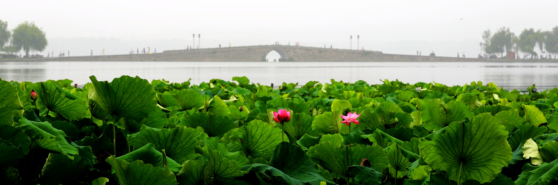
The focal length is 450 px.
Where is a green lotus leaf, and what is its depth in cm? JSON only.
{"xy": [169, 141], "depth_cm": 270.8}
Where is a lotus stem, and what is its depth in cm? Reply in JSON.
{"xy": [114, 133], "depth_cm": 273.1}
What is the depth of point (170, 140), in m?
2.707
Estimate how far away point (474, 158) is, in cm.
267.4
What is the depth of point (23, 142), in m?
2.678
